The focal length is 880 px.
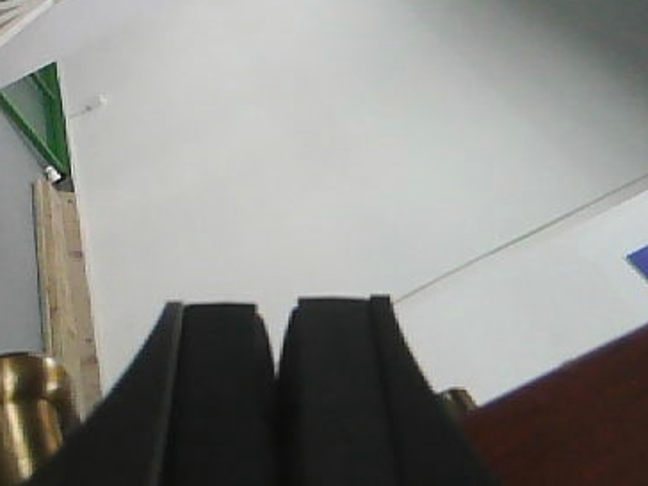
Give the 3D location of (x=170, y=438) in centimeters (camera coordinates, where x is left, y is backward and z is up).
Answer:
(1.6, -9.1, -2.0)

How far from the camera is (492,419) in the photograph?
18.9 cm

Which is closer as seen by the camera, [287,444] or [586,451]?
[287,444]

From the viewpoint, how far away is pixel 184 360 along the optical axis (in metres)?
0.10

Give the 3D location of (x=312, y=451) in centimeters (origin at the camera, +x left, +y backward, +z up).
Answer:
(0.1, -8.8, -2.0)

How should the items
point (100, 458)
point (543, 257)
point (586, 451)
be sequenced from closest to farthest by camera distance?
1. point (100, 458)
2. point (586, 451)
3. point (543, 257)

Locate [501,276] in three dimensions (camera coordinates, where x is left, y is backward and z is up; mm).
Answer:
(-492, -2512, -90)

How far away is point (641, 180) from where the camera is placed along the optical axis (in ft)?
10.64

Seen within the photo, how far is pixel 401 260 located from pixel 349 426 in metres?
3.36

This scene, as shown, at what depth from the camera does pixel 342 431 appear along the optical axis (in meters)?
0.09

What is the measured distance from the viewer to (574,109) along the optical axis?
3.50 m

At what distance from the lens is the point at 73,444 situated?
86 millimetres

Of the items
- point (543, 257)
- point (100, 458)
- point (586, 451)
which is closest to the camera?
point (100, 458)

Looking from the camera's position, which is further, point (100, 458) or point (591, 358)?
point (591, 358)

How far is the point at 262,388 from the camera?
10.1 centimetres

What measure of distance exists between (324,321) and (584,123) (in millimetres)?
3498

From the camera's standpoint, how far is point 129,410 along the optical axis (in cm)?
9.3

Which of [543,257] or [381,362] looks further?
[543,257]

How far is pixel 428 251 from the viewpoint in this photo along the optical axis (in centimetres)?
343.7

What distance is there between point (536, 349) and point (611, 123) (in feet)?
4.63

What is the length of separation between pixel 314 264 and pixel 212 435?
347.4cm

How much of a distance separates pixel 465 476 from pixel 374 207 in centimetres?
362.3

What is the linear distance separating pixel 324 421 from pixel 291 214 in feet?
12.29
